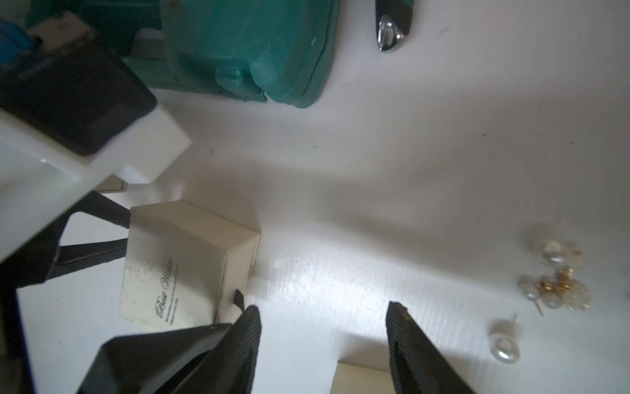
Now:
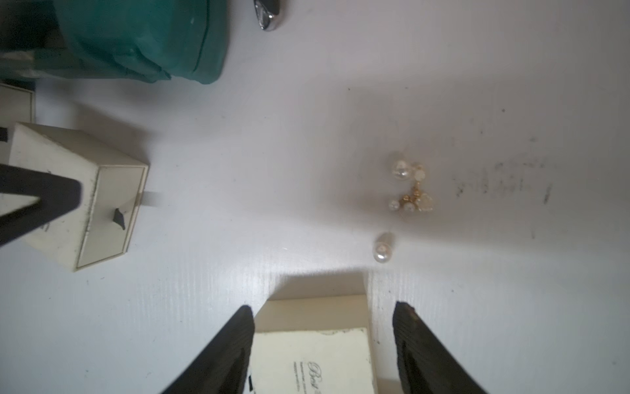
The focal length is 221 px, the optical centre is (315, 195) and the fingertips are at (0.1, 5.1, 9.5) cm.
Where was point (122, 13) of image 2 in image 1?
[238, 29]
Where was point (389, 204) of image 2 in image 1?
[525, 290]
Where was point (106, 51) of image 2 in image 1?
[206, 70]
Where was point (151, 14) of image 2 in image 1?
[274, 32]
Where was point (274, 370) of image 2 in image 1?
out of view
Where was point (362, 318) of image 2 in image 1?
out of view
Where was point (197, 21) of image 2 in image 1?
[317, 41]
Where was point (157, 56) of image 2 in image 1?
[271, 84]
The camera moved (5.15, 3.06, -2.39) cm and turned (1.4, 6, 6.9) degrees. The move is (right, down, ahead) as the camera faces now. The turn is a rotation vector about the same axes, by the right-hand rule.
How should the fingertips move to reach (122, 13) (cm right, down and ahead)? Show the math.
In image 1: (238, 29)
Lens distortion: small
Without the rotation = (238, 29) rotated by (-1.4, -6, -6.9) degrees = (193, 42)
Shift in x = 193 - 122 = 71 px
Pixels from centre = 193 - 315 = -122 px
Depth = (focal length * move right - pixels from centre * move ahead) / shift = (221 * 5.15 - (-122) * (-2.39)) / 71 = (1138.15 - 291.58) / 71 = 846.57 / 71 = 11.9 cm
Right of the camera ~ -10.5 cm
Down from the camera ~ -9.1 cm
Offset = (right, down, depth) - fingertips = (-10.5, -9.1, 11.9) - (0.1, 5.1, 9.5) = (-10.6, -14.2, 2.4) cm
Would the fingertips close on that exact spot? no
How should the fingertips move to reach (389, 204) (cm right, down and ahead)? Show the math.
In image 1: (525, 290)
Lens distortion: small
Without the rotation = (525, 290) rotated by (-1.4, -6, -6.9) degrees = (495, 265)
Shift in x = 495 - 389 = 106 px
Pixels from centre = 495 - 315 = 180 px
Depth = (focal length * move right - pixels from centre * move ahead) / shift = (221 * 5.15 - 180 * (-2.39)) / 106 = (1138.15 - (-430.2)) / 106 = 1568.35 / 106 = 14.8 cm
Right of the camera = (x - centre x) * depth / focal length = (389 - 315) * 14.8 / 221 = 5.0 cm
Down from the camera = (y - centre y) * depth / focal length = (204 - 195) * 14.8 / 221 = 0.6 cm
Offset = (right, down, depth) - fingertips = (5.0, 0.6, 14.8) - (0.1, 5.1, 9.5) = (4.9, -4.5, 5.3) cm
Would the fingertips close on that exact spot? no
